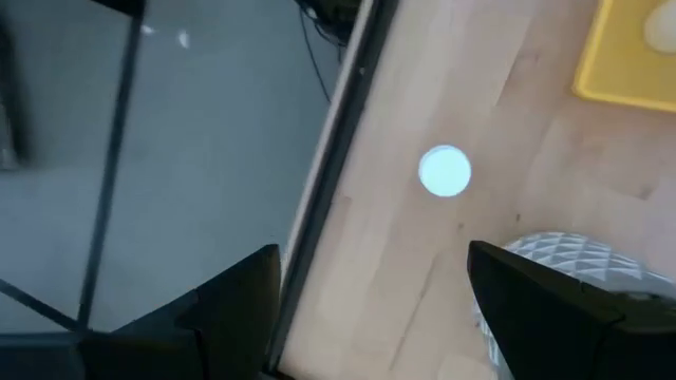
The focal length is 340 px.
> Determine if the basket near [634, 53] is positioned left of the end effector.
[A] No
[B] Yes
A
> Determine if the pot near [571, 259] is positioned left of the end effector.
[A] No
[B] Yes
A
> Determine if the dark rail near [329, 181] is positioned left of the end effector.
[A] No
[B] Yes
B
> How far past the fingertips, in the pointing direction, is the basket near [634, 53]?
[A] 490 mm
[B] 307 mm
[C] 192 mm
C
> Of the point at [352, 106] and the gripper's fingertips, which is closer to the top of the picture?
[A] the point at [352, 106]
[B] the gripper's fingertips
A
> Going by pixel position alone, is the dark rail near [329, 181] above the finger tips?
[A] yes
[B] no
A
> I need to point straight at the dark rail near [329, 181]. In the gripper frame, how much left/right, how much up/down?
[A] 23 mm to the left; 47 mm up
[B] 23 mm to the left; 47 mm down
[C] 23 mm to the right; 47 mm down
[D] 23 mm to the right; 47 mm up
B
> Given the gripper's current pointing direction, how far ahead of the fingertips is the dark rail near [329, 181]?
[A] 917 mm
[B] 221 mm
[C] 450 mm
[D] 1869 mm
B
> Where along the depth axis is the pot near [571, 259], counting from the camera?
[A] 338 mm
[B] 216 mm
B
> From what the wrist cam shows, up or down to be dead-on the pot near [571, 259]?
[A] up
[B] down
B
